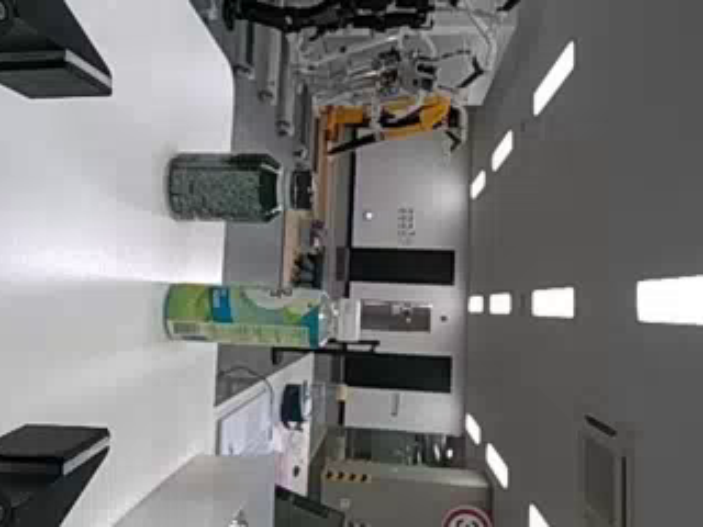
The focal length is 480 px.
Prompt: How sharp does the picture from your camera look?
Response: Rather soft and low-resolution.

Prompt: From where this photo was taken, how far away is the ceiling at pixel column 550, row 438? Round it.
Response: 5.0 m

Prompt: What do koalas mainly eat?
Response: Koalas mainly eat eucalyptus leaves.

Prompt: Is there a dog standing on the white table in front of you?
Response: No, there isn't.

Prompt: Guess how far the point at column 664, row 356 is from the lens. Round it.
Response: 3.0 m

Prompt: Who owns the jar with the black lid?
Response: I can't tell who owns it from a photo.

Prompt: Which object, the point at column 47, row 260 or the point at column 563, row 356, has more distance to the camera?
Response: the point at column 563, row 356

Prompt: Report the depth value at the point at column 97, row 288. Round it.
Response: 0.3 m

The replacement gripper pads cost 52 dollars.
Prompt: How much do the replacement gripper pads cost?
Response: The replacement gripper pads cost 52 dollars.

